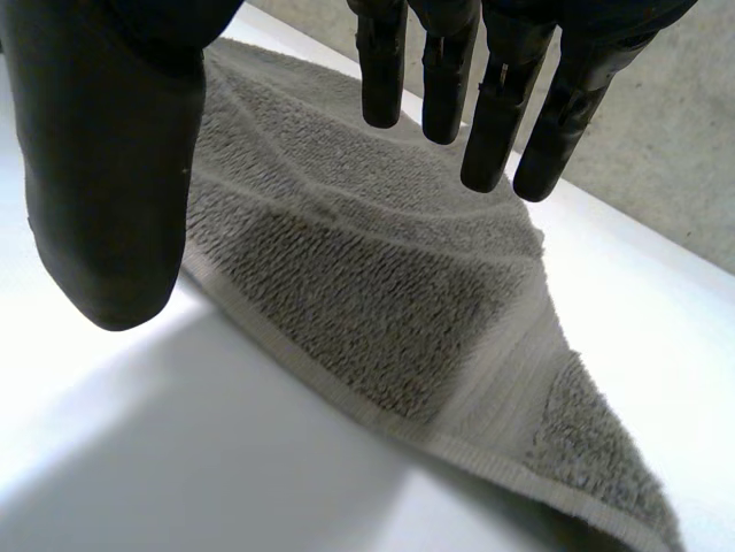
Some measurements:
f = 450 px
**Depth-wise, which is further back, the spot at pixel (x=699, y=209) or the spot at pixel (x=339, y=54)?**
The spot at pixel (x=339, y=54).

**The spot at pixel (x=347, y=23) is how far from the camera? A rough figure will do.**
0.70 m.

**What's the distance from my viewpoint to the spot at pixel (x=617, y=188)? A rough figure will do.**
0.61 m.

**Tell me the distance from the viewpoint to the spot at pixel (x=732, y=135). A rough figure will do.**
0.53 m.

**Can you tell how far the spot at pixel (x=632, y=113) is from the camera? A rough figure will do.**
0.57 m.

